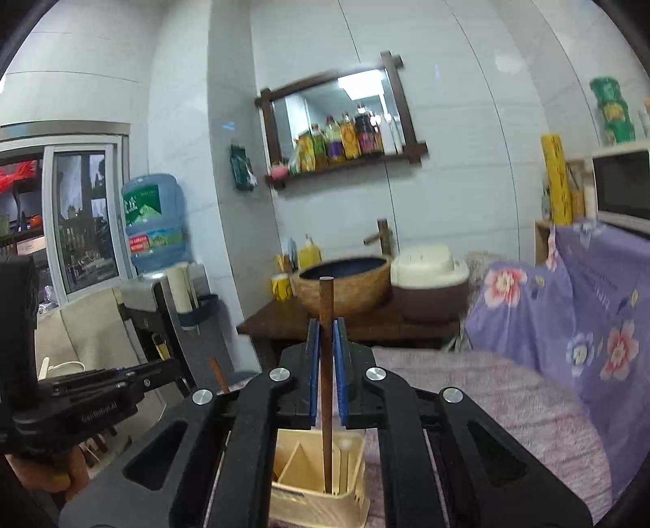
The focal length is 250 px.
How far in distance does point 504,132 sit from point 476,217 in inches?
17.18

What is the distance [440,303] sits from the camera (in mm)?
610

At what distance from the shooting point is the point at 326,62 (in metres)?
0.975

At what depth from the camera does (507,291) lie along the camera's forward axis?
55.1 centimetres

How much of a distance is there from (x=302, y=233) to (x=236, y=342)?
0.608 metres

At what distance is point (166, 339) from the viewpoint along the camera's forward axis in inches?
30.58

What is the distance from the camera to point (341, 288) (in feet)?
2.487

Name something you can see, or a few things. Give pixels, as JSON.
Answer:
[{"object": "floral purple cover", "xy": [588, 308]}, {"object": "caddy", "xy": [320, 479]}, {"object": "reddish-brown wooden chopstick", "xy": [326, 308]}]

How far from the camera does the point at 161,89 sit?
0.874m

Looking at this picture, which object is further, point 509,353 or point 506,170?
point 506,170

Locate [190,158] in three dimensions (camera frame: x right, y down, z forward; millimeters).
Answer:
(-572, -436, 879)

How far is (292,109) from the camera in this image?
110.3cm

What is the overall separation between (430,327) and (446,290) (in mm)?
124

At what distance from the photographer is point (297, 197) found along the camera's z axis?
1.195m

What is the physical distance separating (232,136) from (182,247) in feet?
1.746

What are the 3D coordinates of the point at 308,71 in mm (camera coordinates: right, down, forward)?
(-87, -982, 1017)

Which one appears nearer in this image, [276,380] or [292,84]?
[276,380]

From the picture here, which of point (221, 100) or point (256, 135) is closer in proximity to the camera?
point (221, 100)
